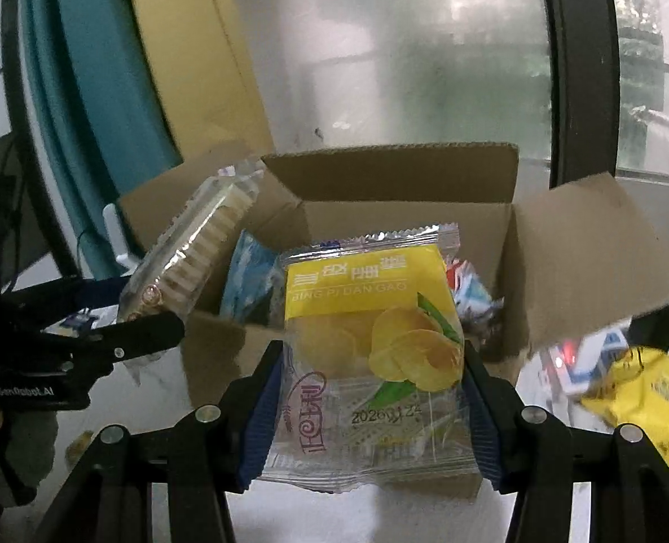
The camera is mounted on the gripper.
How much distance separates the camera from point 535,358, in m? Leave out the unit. 0.310
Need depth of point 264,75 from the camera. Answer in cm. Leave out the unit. 42.6
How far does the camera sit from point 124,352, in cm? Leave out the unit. 13.1
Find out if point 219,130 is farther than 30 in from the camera no
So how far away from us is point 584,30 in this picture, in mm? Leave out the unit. 200
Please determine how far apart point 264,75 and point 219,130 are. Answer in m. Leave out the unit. 0.111
